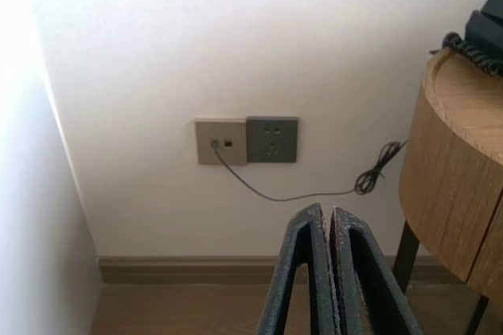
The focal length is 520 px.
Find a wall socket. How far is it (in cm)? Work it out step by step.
Pixel: (222, 131)
Edge pixels: (196, 142), (246, 142)
Apparent span = 246 - 196 = 50 px
Physical span ~ 8.9 cm
Depth = focal length * physical span / apparent span = 520 * 8.9 / 50 = 92.6 cm
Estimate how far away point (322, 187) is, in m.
1.004
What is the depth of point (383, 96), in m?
0.867
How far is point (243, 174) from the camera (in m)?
0.978
